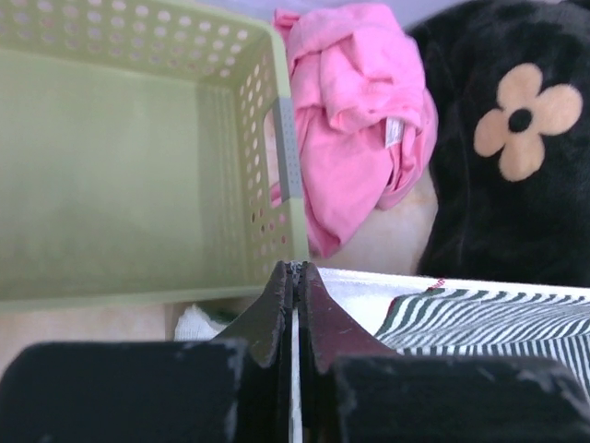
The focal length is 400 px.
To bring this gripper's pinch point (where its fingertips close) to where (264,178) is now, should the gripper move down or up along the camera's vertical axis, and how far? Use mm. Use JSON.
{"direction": "up", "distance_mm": 53}

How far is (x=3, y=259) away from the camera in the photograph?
0.850ft

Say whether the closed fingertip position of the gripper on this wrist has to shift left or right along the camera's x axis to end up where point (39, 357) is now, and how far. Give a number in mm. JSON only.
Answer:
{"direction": "left", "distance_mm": 22}

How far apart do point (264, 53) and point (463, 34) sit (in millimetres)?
264

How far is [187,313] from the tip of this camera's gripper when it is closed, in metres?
0.17

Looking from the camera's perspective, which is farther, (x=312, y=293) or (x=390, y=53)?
(x=390, y=53)

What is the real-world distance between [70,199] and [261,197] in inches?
5.45

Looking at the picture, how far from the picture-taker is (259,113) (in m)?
0.32

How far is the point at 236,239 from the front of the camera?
0.33 meters

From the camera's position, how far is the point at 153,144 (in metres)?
0.33

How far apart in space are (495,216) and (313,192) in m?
0.19

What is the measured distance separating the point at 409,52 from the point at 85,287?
34.1 cm

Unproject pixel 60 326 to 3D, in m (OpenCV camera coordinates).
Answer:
(-0.157, 0.070, 0.265)

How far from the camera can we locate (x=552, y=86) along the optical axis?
378mm

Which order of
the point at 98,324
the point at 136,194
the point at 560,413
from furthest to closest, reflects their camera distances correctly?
the point at 136,194 → the point at 98,324 → the point at 560,413

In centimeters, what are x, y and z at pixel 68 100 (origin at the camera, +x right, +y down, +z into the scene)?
(-17.6, -9.4, 30.7)

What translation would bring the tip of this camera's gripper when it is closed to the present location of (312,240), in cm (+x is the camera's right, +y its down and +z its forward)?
(1.4, -0.3, 20.3)

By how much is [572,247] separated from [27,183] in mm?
449

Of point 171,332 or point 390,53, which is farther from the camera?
point 390,53

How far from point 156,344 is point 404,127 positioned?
1.253 ft

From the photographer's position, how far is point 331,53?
35.9cm

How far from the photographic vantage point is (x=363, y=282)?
0.16m

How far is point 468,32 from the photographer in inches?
17.44

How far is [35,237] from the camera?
0.27m

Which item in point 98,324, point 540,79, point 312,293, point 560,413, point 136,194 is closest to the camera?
point 560,413

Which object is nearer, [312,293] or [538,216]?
[312,293]

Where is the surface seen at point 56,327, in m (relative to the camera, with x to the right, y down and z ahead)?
(-0.159, 0.070, 0.264)
